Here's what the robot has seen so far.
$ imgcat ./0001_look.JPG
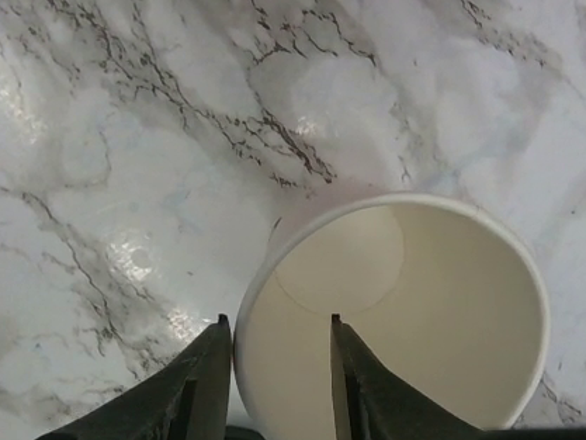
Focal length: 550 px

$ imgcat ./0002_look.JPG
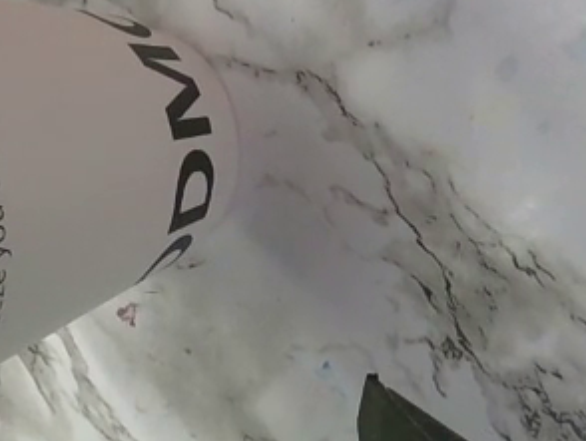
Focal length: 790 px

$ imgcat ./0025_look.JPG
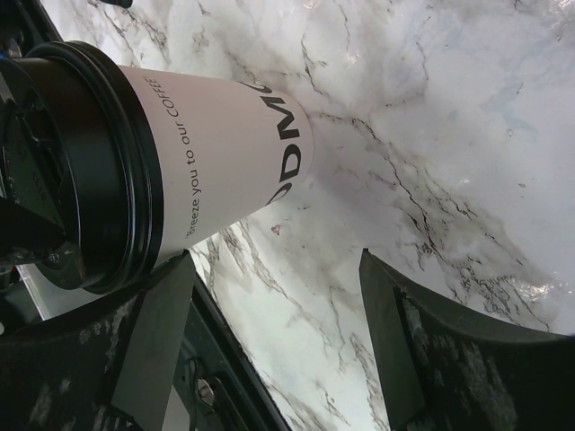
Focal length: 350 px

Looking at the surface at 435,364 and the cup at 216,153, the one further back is the cup at 216,153.
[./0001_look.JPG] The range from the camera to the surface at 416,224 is 232mm.
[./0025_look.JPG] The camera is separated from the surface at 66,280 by 119mm.
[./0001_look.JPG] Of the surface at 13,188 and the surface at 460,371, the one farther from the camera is the surface at 13,188.
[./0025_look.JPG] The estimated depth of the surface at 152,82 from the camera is 116mm.
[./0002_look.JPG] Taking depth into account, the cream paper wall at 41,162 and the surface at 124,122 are 27mm apart.
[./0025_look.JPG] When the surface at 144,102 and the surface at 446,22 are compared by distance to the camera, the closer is the surface at 144,102.
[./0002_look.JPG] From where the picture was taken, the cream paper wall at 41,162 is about 126mm away.
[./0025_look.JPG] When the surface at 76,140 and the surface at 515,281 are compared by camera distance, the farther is the surface at 515,281.
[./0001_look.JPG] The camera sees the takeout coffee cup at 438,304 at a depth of 209mm.
